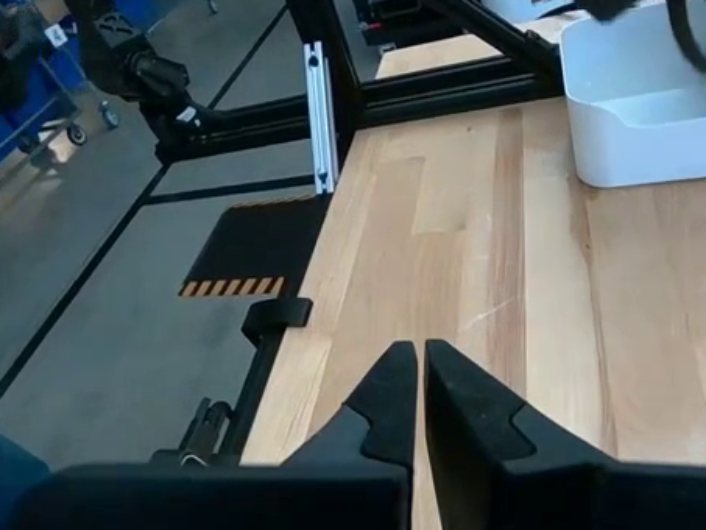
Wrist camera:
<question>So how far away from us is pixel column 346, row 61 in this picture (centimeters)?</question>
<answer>53.0 cm</answer>
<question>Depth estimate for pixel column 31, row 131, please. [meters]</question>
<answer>3.252 m</answer>
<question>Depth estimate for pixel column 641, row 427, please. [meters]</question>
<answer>0.266 m</answer>
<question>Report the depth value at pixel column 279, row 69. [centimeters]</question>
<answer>311.3 cm</answer>
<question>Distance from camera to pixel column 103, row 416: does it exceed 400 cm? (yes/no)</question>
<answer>No</answer>
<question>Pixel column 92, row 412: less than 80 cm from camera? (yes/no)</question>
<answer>No</answer>
